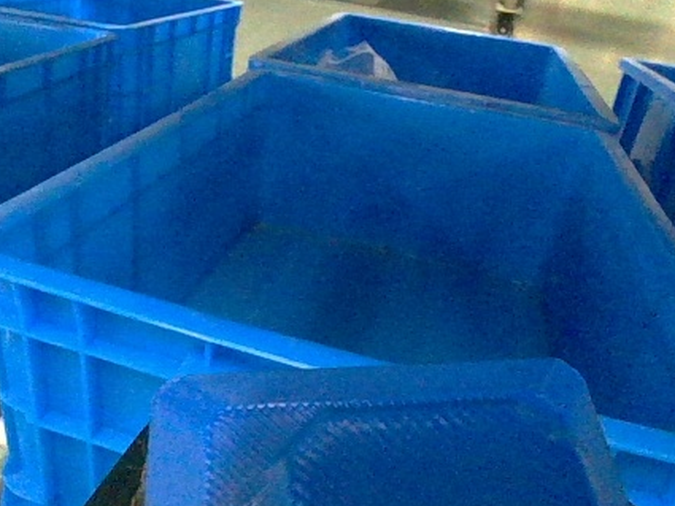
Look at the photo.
Operator: How far away from the viewer does pixel column 607, row 129 sit?
Robot: roughly 22.5 inches
Operator: How far away from the viewer does pixel column 215, row 23 sit?
Robot: roughly 36.9 inches
Operator: How far away from the viewer does pixel column 54, row 226 sit?
Robot: roughly 11.6 inches
Operator: How far away from the viewer does pixel column 110, row 186 sit?
Robot: roughly 13.4 inches
Operator: How far away from the viewer does pixel column 570, row 462 sit?
Robot: roughly 2.5 inches
